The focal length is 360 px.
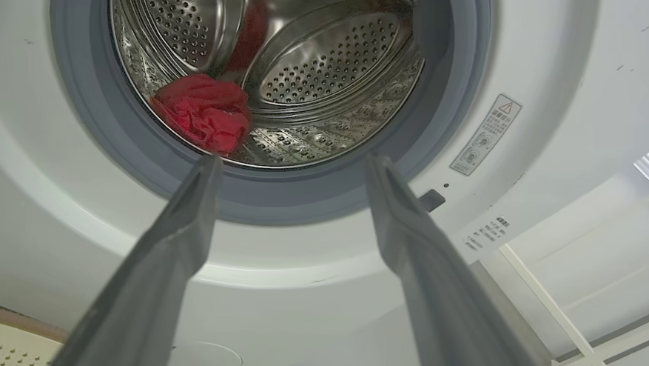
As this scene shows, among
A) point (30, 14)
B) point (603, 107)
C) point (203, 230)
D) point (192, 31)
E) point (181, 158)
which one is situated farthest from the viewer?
point (192, 31)

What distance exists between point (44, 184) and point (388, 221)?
373 mm

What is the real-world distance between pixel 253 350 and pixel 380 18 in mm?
584

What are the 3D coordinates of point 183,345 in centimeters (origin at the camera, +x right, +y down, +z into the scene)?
(-18.9, 21.7, 49.9)

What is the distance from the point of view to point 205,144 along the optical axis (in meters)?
0.443

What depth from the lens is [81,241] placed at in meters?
0.360

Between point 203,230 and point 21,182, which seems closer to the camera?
point 203,230

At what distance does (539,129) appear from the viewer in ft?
1.074

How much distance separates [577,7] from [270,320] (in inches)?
17.54

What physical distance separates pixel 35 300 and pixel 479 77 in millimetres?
538

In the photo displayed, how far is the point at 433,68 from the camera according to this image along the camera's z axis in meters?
0.330

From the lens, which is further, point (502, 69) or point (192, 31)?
point (192, 31)

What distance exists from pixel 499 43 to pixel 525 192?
151mm

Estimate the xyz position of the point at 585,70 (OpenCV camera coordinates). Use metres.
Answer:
(0.203, -0.088, 0.285)

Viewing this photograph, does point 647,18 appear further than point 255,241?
No

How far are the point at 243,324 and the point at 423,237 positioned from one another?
0.450 m

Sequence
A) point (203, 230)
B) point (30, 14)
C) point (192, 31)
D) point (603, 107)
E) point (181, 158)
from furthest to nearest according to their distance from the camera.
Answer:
point (192, 31)
point (181, 158)
point (603, 107)
point (30, 14)
point (203, 230)

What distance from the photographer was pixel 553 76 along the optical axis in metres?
0.300

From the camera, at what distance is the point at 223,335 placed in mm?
491

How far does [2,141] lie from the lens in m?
0.294

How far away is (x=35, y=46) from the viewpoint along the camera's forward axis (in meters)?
0.255

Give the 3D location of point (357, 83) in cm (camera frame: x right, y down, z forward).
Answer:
(6.4, -20.1, 72.5)

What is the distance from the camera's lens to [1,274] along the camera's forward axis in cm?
38.8
